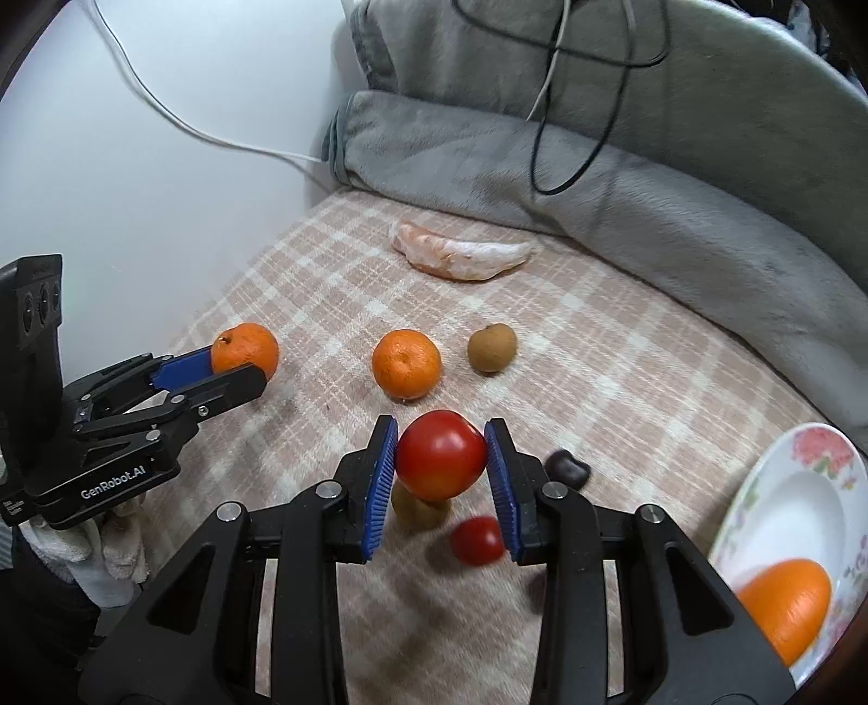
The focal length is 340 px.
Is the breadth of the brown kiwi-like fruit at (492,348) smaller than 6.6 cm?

Yes

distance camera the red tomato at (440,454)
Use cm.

Somewhere near 10.0 cm.

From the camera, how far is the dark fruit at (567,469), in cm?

Somewhere near 13.1 cm.

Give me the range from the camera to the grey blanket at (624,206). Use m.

It's roughly 0.172 m from the lens.

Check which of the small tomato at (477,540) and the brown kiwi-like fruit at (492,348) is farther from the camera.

The brown kiwi-like fruit is the farther one.

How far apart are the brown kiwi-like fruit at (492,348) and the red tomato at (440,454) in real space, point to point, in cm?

Around 8.2 cm.

